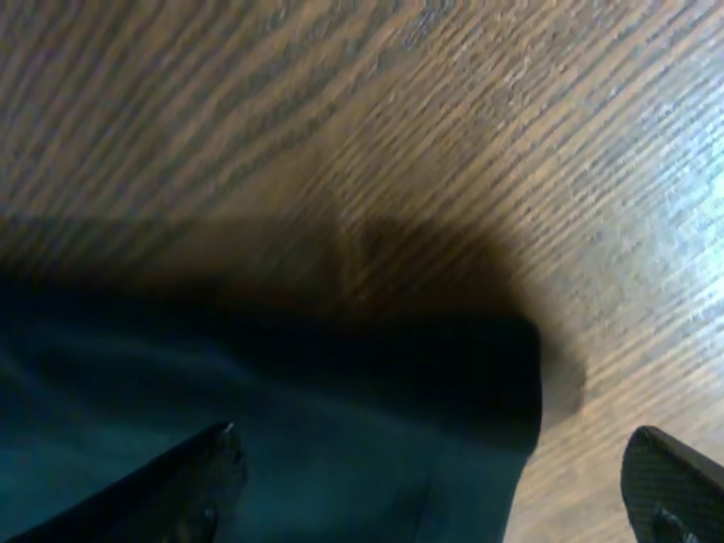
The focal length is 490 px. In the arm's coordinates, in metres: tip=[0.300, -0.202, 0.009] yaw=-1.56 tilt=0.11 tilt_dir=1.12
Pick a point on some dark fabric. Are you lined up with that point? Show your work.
Dark fabric: pixel (385, 414)
Spot straight below the gripper: (439, 401)
Error right in the image ≈ -0.012 m
Error up in the image ≈ -0.005 m
Image right, in the arm's axes = (cos(yaw), sin(yaw)) = (cos(-1.56), sin(-1.56)) = (0.011, -1.000)
Image up, in the arm's axes = (-sin(yaw), cos(yaw)) = (1.000, 0.011)
Move = error right × image right + error up × image up = -0.012 × (0.011, -1.000) + (-0.005) × (1.000, 0.011) = (-0.005, 0.012) m
Target = tip + move = (0.300, -0.202) + (-0.005, 0.012) = (0.295, -0.190) m
Length of the move = √((-0.005)² + 0.012²) = 0.013 m
Lined up (within 0.02 m)? 0.013 < 0.02, so yes
